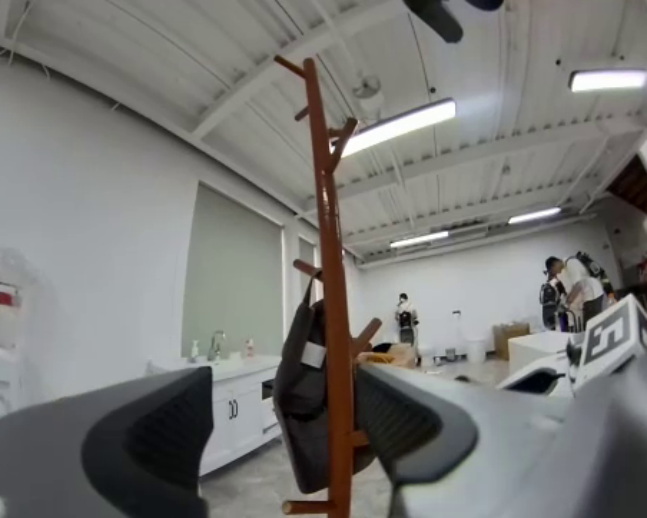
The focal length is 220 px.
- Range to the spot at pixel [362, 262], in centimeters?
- ~509.0 cm
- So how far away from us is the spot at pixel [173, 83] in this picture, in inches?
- ~45.8 in
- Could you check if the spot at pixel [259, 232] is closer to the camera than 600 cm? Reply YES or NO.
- YES
